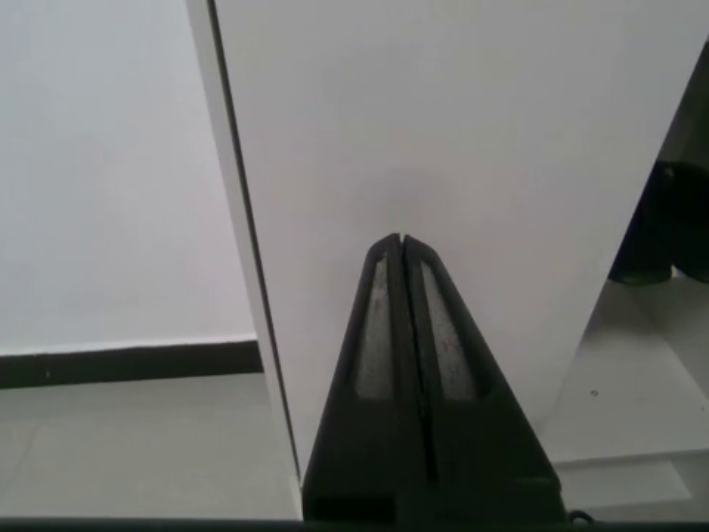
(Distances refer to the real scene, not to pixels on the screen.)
Input: What is the Euclidean distance between the point at (253, 377) and the point at (615, 358)?
Output: 52.3 centimeters
Input: What is the Euclidean distance between the point at (556, 158) and the point at (48, 254)?
Output: 61.9 centimeters
Input: What is the Euclidean distance between the point at (458, 241) and the point at (127, 302)?
Output: 54.3 centimeters
Input: Say which is nearer to the lens: the point at (253, 377) or the point at (703, 438).
Output: the point at (703, 438)
Input: Which is closer: the point at (48, 254), the point at (556, 158)?
Output: the point at (556, 158)
Input: Report the depth value at the point at (458, 241).
Output: 30.5 centimeters
Input: How far is the point at (127, 302) from me, looking through this camera?
Output: 68.5 centimeters
Input: From the camera, how far is the point at (615, 358)?
Output: 62.1 centimeters
